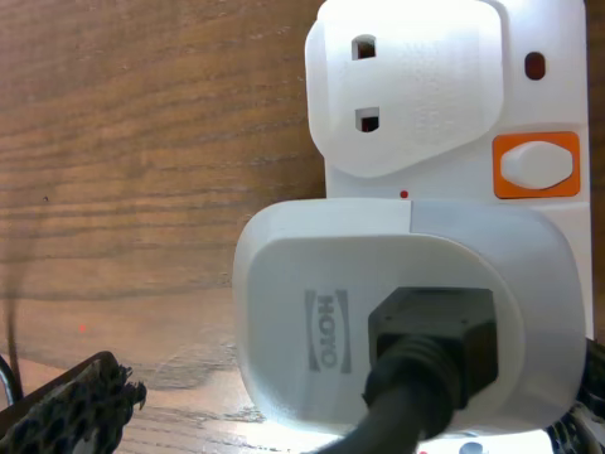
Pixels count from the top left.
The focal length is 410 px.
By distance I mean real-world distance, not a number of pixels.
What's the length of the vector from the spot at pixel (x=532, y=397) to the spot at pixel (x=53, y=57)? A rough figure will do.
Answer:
roughly 8 inches
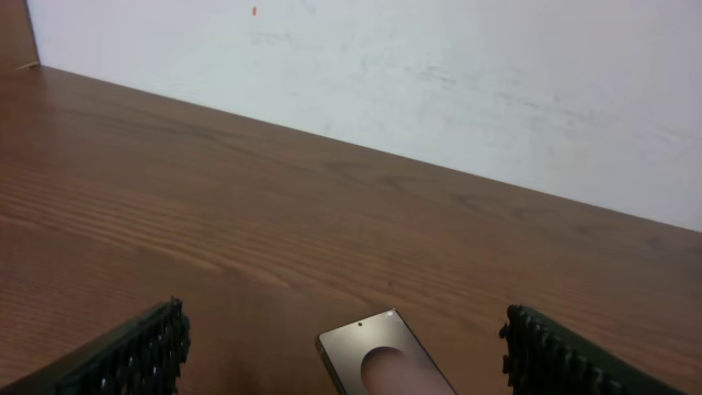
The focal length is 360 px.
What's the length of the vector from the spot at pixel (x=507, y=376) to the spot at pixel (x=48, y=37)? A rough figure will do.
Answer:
roughly 31 inches
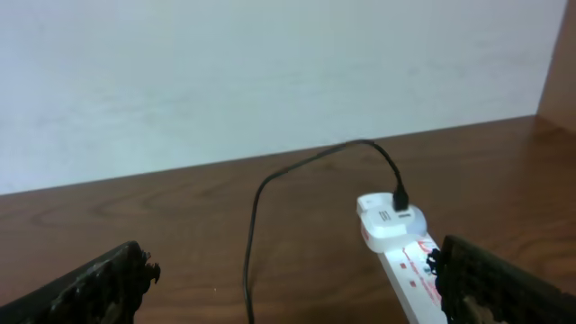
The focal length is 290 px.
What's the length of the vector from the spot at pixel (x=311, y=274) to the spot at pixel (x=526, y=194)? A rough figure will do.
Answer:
roughly 13 inches
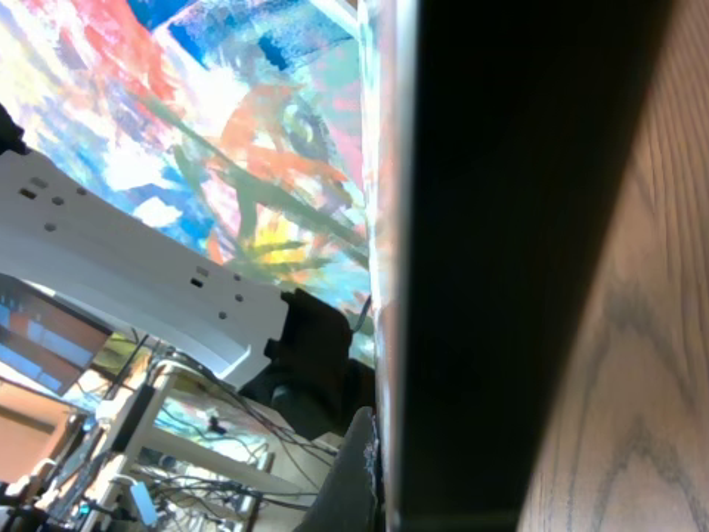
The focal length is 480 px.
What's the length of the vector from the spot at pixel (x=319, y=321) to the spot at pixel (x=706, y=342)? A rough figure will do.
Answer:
roughly 10 inches
